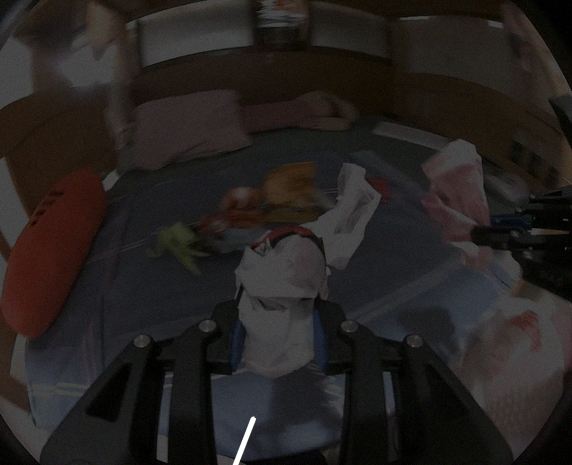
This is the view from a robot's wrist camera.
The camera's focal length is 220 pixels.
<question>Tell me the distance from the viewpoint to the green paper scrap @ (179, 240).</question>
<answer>34.1 centimetres.</answer>
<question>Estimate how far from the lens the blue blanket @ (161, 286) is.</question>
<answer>31.6 centimetres.</answer>
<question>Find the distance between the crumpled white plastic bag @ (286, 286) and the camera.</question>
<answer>8.7 centimetres.</answer>
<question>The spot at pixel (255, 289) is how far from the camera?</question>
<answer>8.8 centimetres.</answer>
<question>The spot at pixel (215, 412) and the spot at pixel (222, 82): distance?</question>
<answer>147.5 centimetres.</answer>
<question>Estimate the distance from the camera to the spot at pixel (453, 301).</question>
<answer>25.5 centimetres.</answer>
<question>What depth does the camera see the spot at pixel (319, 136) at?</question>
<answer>93.1 centimetres.</answer>
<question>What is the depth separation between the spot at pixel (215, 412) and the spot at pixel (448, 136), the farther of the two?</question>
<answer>87.1 centimetres.</answer>
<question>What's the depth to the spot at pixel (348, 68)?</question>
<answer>121.0 centimetres.</answer>
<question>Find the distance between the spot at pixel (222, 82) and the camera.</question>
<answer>109.9 centimetres.</answer>
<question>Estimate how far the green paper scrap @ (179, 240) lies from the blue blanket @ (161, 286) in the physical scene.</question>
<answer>8.4 centimetres.</answer>
